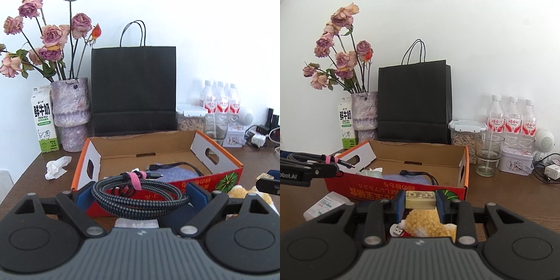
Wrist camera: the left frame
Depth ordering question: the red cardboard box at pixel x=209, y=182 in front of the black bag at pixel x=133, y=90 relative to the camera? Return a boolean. True
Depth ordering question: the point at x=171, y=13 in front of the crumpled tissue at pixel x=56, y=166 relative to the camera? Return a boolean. False
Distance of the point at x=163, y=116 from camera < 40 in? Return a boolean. True
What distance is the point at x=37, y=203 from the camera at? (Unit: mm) 72 mm
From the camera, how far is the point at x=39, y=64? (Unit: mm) 414 mm
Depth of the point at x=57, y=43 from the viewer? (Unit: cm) 30.8 cm
